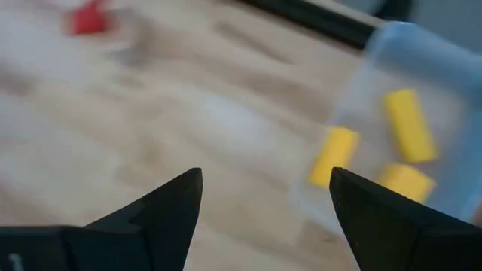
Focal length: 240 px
**Question:** Does the yellow block at pixel <404, 108> measure less than 60 mm from side to side? Format: JSON
**Answer:** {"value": true}

**Question:** How much length does the yellow block at pixel <404, 108> have (millimeters)? No need to be exact. Format: JSON
**Answer:** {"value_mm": 76}

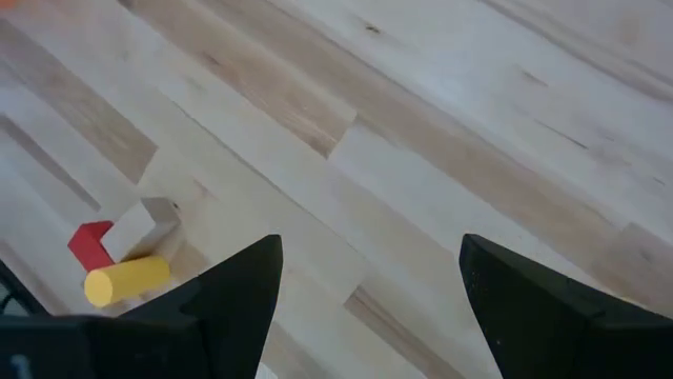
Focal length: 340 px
**Question:** Does the plain wooden block at pixel <148, 221> measure less than 60 mm from side to side? Format: JSON
**Answer:** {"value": true}

**Question:** How much length does the plain wooden block at pixel <148, 221> have (millimeters)? No need to be exact. Format: JSON
**Answer:** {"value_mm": 69}

